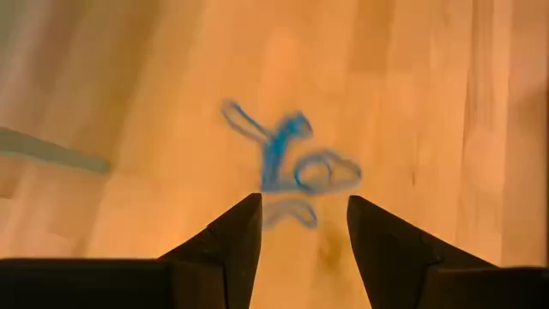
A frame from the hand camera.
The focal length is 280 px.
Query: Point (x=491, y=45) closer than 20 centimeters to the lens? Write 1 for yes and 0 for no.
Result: 0
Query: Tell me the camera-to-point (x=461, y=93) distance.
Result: ~32 centimeters
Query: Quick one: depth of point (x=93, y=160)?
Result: ~30 centimeters
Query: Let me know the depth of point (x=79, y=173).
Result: ~30 centimeters
